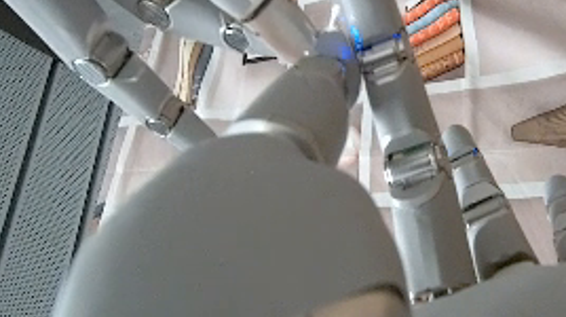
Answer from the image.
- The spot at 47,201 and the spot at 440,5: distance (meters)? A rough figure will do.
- 1.29 meters.
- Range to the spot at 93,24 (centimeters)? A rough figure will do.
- 20 centimeters.
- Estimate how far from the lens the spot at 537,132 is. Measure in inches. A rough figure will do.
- 21 inches.
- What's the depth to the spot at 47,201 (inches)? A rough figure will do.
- 63 inches.
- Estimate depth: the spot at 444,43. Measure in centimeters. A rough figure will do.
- 65 centimeters.
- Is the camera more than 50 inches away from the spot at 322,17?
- Nope.
